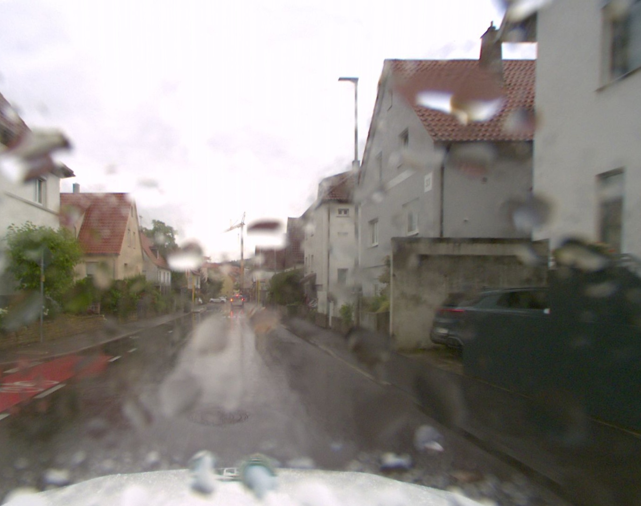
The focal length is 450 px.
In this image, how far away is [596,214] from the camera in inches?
347

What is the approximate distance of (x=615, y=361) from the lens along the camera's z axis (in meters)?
5.48

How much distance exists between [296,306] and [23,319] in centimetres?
1748

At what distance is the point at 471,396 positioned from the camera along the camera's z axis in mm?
6711

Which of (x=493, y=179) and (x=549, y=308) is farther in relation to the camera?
(x=493, y=179)

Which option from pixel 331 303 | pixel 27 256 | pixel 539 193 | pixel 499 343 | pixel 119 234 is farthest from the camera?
pixel 119 234

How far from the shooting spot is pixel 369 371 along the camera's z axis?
30.1 ft

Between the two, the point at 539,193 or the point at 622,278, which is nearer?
the point at 622,278

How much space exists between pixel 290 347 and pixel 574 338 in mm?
26294

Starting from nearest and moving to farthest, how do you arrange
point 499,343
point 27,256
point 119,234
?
point 499,343, point 27,256, point 119,234

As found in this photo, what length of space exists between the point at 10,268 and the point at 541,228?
15375mm

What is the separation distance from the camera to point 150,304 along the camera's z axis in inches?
1221

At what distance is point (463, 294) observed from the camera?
10.4m

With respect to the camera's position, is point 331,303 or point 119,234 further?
point 119,234

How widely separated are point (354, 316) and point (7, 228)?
41.8 ft

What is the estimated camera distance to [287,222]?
5210 cm

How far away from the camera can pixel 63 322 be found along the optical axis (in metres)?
14.9

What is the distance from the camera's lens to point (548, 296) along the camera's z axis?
7593 mm

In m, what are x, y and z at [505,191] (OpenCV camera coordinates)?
(5.48, -1.80, 15.79)

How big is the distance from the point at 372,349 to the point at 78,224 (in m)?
26.7

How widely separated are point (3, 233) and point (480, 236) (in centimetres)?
1619

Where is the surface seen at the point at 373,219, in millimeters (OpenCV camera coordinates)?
(2104, -1449, 21539)

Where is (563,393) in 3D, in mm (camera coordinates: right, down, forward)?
(2899, 1750, 6191)
